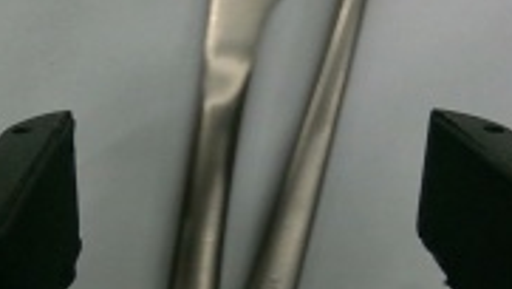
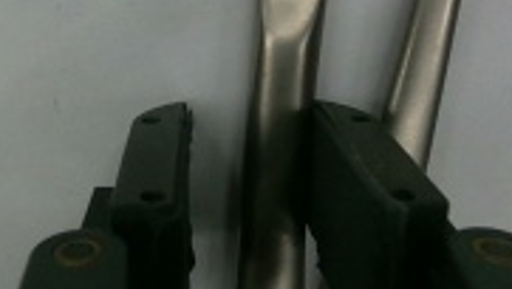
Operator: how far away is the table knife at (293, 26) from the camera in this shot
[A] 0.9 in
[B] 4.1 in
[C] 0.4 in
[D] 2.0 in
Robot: [B] 4.1 in
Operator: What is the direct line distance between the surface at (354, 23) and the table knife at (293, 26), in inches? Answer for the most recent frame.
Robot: 0.4 in
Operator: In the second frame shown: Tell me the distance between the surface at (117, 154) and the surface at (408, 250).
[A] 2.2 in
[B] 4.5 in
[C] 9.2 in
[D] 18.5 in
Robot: [A] 2.2 in
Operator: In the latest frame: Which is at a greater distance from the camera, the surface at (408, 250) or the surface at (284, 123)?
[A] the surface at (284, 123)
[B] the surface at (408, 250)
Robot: [A] the surface at (284, 123)
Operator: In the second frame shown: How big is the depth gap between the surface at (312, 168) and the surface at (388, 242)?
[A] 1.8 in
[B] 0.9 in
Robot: [B] 0.9 in
